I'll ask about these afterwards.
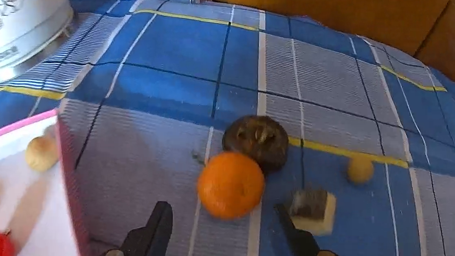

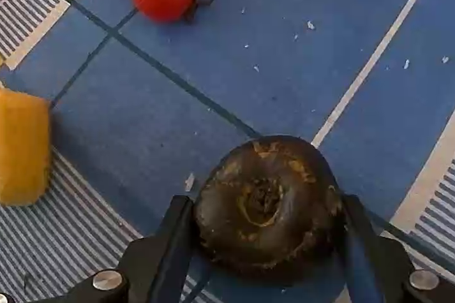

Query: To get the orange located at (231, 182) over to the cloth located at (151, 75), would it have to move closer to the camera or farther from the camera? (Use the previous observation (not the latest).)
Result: Farther
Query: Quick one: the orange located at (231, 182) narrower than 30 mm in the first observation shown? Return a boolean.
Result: False
